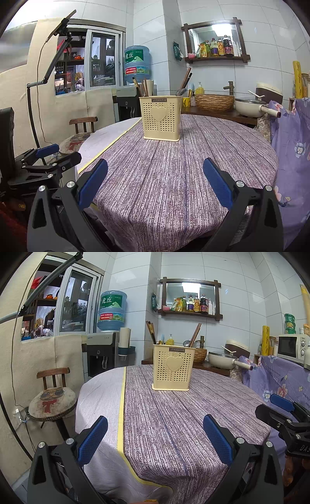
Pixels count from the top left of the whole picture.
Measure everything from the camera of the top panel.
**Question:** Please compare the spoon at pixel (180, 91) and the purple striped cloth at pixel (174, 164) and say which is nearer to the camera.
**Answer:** The purple striped cloth.

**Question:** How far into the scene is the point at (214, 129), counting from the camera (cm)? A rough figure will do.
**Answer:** 51 centimeters.

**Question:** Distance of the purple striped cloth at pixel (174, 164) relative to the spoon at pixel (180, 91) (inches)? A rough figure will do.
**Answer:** 10 inches.

